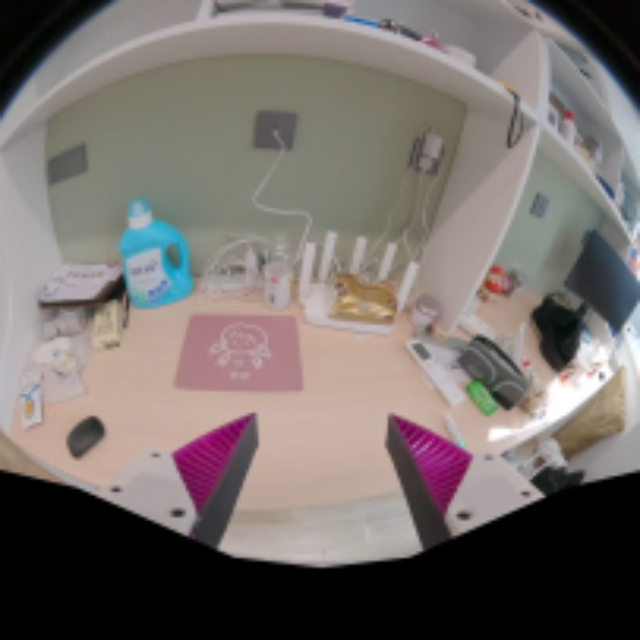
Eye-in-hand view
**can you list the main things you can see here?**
there's a desk with a detergent bottle, a mat, a mouse, a router with several antennas, a shiny pouch, cables, a pencil-case-like bag and a monitor off to the right.

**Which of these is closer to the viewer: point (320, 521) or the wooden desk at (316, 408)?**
the wooden desk at (316, 408)

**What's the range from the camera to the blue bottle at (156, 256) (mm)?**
about 536 millimetres

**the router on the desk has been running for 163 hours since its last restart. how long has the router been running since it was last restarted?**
163 hours

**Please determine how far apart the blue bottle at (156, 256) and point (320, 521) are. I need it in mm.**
about 1139 millimetres

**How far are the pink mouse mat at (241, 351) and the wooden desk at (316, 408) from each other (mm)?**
about 202 millimetres

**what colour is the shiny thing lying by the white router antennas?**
gold

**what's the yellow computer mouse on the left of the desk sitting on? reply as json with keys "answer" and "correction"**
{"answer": "the desk surface", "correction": "the mouse is dark grey or black, not yellow"}

